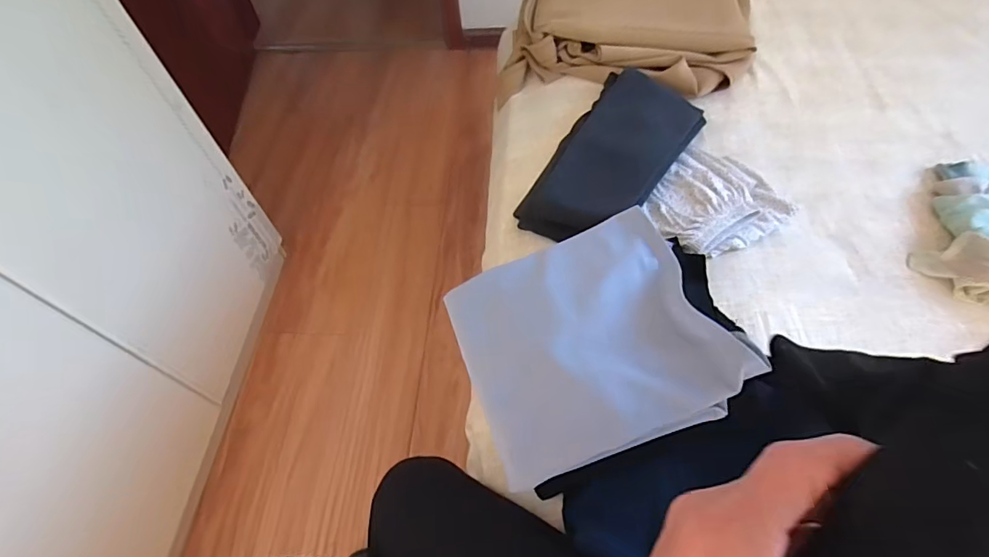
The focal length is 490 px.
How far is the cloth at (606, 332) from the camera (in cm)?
54.8
